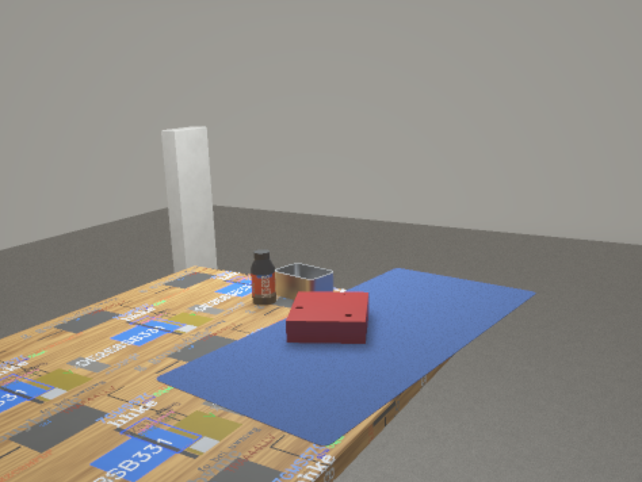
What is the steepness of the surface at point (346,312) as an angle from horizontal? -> 0°
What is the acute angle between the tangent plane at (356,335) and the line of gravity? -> 0°
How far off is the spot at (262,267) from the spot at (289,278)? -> 66 millimetres
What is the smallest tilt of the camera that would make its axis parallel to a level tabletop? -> 14°
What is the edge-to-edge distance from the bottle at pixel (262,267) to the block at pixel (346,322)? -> 71 millimetres
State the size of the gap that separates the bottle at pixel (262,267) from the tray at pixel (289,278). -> 18 millimetres
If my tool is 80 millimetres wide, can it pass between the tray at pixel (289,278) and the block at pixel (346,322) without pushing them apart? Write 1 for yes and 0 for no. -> 0
